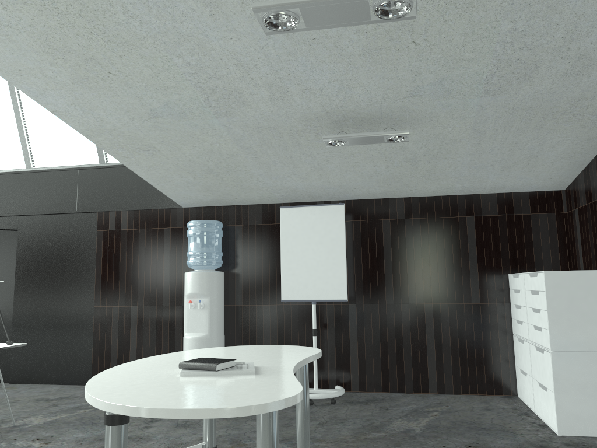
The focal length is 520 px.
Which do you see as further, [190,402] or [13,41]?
[13,41]

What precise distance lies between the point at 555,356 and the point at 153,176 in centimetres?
373

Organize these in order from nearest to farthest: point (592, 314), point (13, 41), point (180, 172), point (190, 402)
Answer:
point (190, 402) < point (13, 41) < point (592, 314) < point (180, 172)

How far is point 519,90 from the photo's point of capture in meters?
3.33

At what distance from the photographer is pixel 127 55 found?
9.91ft

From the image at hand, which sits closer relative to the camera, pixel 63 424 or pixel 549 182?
pixel 63 424

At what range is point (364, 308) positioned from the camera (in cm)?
536

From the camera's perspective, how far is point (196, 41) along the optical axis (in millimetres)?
2882

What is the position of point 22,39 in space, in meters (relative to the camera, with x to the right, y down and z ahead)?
(-1.54, -1.03, 2.89)

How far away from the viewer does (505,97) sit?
341 cm

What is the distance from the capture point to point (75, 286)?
6031 millimetres

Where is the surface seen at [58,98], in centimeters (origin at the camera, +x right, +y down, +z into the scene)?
(-163, -85, 351)

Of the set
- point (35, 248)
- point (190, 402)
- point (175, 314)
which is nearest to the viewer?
point (190, 402)

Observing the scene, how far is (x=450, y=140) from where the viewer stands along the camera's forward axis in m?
4.06

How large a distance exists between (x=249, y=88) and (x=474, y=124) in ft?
5.49

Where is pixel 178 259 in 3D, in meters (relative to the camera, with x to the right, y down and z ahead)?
(-1.35, 0.40, 5.81)

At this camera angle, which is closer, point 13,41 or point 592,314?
point 13,41

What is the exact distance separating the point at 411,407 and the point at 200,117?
3.09 meters

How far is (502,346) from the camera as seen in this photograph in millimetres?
5064

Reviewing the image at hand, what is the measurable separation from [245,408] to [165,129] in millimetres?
2825

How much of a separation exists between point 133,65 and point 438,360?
3.92 metres

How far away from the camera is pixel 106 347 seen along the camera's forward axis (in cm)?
586

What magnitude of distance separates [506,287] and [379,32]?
3.29 m
